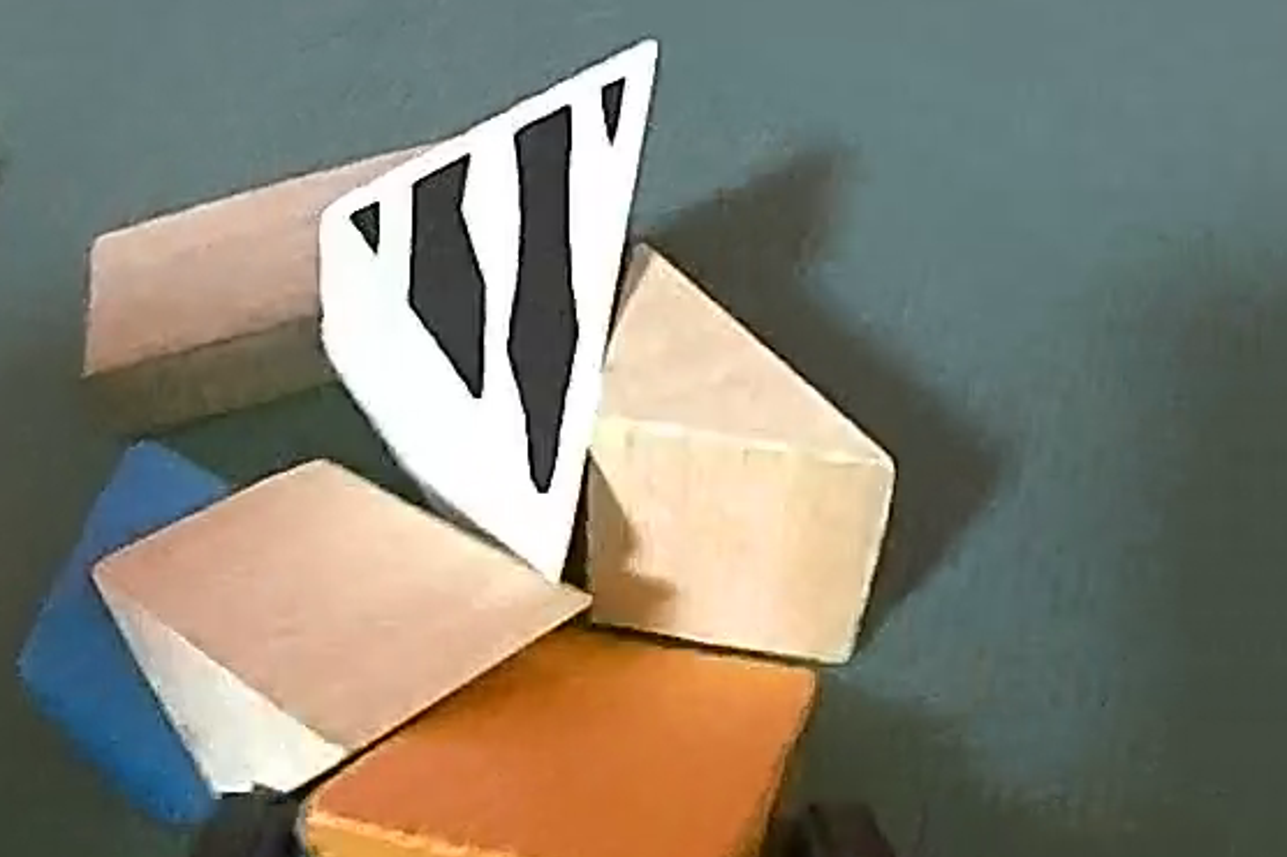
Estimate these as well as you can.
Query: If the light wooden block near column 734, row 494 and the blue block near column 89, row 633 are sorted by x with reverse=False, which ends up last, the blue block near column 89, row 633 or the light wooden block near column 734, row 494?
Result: the light wooden block
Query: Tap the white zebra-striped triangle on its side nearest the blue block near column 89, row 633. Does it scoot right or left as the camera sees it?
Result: right
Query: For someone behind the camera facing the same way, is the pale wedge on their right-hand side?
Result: no
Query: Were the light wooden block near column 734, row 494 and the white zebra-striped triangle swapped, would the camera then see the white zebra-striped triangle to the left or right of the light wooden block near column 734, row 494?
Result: right
